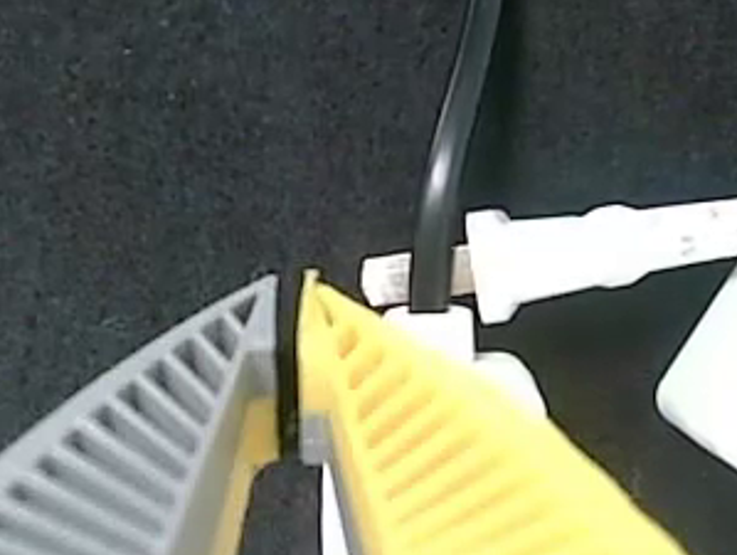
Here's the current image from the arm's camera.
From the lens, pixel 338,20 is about 160 mm away.
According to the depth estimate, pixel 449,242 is 147 mm from the camera.
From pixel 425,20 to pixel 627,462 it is 68 mm.
